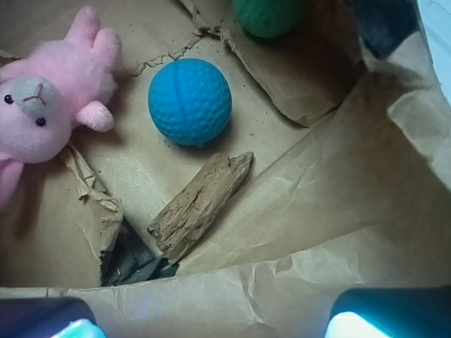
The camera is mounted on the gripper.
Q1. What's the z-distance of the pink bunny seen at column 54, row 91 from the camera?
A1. Somewhere near 12.8 centimeters.

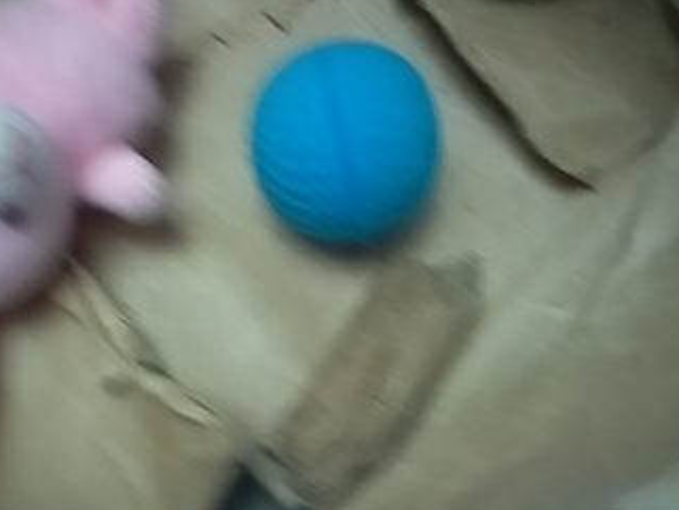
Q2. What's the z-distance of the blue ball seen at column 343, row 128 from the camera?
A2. Somewhere near 13.0 centimeters.

